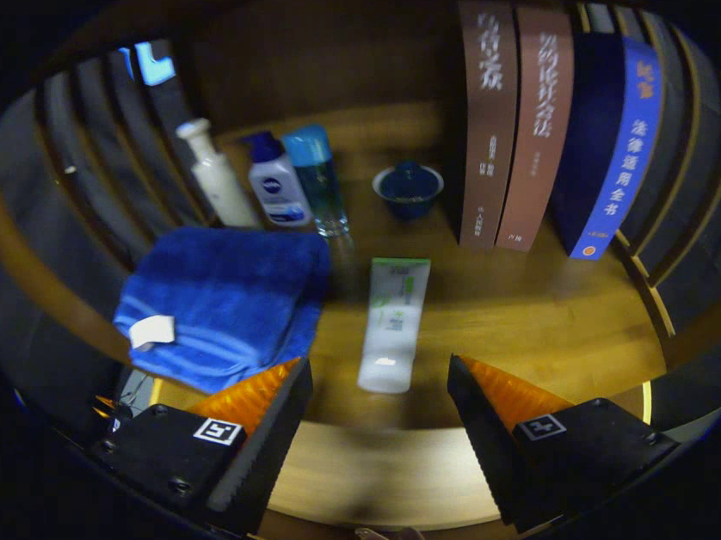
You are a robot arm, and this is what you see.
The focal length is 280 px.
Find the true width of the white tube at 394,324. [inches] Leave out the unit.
1.7
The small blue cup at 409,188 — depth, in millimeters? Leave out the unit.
289
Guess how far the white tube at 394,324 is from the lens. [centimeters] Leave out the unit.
22.1
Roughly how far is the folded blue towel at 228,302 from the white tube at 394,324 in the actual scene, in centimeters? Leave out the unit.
13.1
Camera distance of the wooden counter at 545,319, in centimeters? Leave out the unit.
20.4
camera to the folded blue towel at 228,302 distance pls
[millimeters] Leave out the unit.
183
